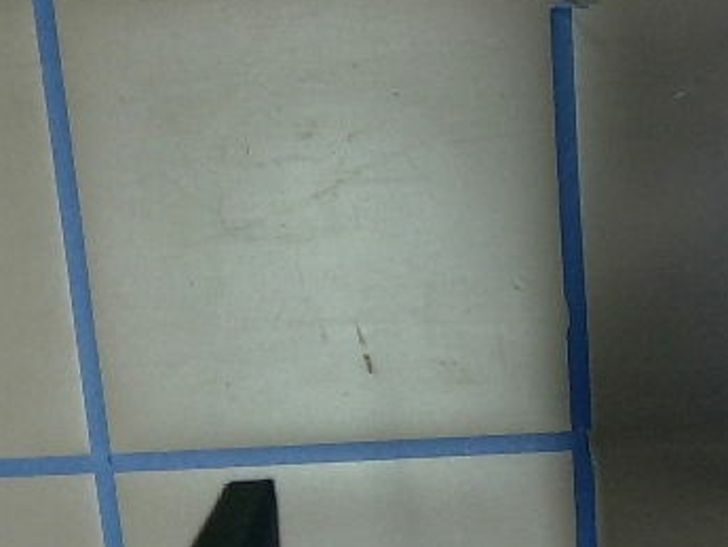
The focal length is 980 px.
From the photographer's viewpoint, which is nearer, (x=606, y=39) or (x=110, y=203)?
(x=606, y=39)

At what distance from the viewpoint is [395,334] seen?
481 mm

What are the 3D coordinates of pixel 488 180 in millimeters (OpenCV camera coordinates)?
(59, -44, 456)

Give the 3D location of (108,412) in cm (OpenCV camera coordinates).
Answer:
(-12.6, 6.9, 51.5)

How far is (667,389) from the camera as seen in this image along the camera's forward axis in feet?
1.524

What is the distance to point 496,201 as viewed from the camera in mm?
458

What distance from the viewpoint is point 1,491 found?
53.4cm

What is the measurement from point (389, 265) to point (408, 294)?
0.056 feet

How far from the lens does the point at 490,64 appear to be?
44.4 centimetres

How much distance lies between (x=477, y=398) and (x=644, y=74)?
0.574ft

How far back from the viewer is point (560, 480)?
19.05 inches

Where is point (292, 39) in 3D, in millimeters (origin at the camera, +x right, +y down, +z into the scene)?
(-34, -110, 456)

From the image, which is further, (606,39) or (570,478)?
(570,478)

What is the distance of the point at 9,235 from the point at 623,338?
0.995 ft

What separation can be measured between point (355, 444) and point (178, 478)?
3.64 inches

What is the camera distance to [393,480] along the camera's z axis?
0.498 meters

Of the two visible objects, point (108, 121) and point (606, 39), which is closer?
point (606, 39)

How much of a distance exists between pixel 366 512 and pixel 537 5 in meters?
0.263

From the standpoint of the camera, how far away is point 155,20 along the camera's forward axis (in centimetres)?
46.5

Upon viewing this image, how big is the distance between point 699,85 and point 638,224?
0.071 m

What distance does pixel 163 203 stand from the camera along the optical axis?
485 mm
